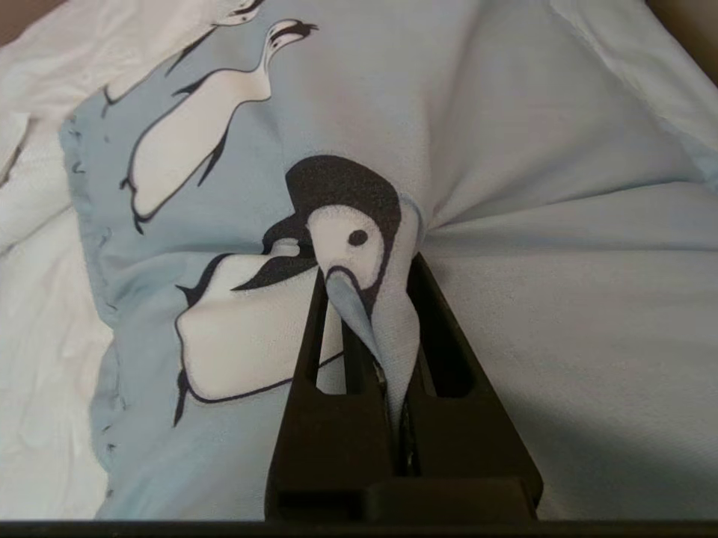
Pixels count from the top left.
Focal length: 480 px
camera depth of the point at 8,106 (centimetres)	117
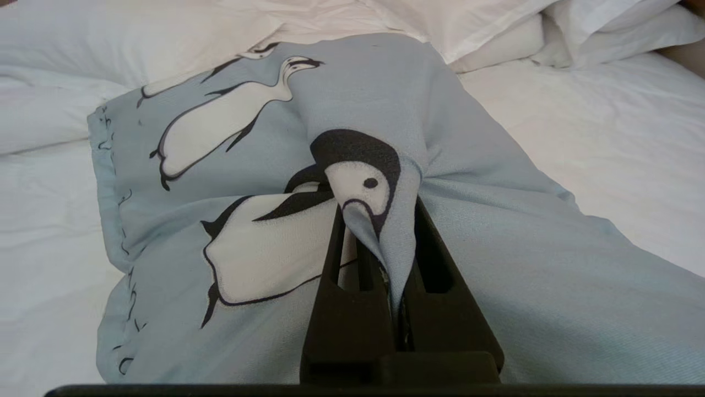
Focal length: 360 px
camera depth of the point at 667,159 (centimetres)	72
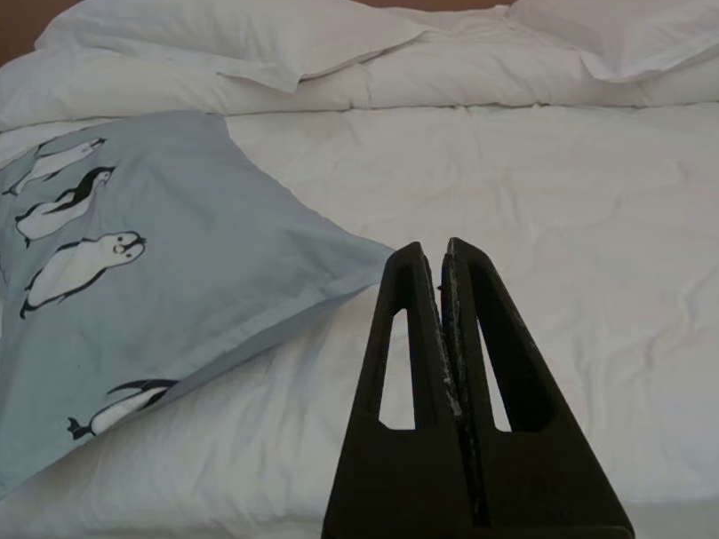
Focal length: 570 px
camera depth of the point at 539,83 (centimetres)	123
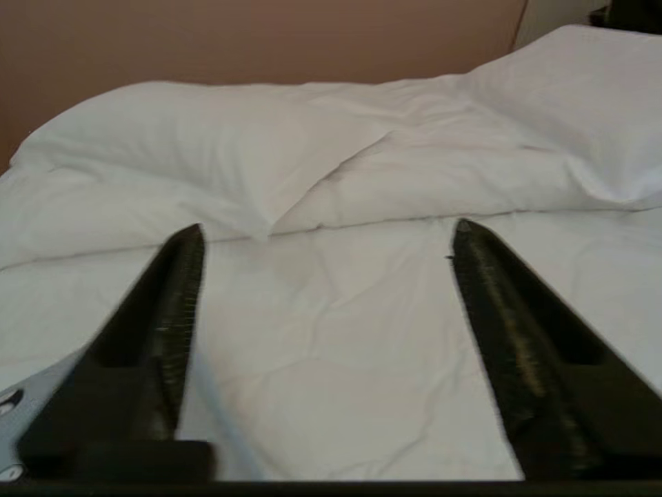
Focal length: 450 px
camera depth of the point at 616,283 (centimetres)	78
